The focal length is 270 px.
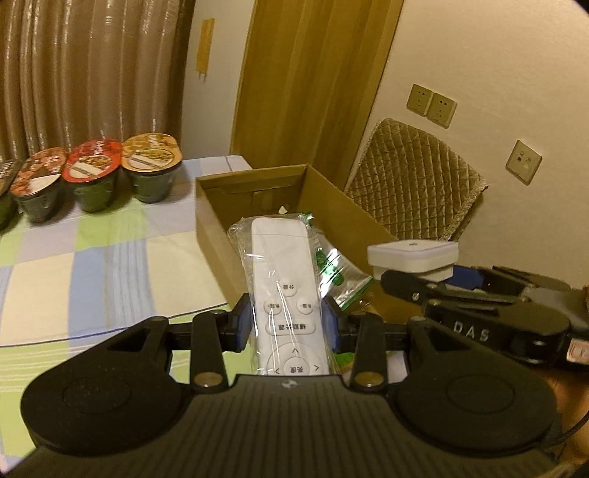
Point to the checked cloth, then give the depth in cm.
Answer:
[92,265], 37.0 cm

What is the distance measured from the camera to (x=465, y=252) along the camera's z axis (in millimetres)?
702

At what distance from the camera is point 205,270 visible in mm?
425

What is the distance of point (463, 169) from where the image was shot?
0.608 meters

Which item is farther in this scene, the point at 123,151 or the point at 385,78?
the point at 385,78

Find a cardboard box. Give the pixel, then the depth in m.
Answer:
(331, 205), 0.468 m

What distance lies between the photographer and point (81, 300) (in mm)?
318

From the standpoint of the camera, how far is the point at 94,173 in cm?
41.2

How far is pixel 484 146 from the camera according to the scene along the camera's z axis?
1.908ft

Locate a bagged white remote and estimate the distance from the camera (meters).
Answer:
(285, 290), 0.152 meters

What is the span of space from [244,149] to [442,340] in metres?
0.758

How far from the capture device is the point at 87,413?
3.8 cm

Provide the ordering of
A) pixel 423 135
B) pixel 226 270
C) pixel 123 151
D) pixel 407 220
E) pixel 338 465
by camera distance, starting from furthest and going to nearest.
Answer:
1. pixel 407 220
2. pixel 423 135
3. pixel 123 151
4. pixel 226 270
5. pixel 338 465

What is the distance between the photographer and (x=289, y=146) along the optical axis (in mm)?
830

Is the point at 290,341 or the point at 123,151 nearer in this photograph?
the point at 290,341

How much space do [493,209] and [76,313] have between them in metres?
0.936

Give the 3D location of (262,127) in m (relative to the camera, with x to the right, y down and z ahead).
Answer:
(-0.077, -0.305, 0.738)

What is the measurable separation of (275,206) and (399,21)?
2.604ft

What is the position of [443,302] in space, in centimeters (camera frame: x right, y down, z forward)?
(8.8, 3.8, 13.6)

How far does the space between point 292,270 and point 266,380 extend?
0.101m
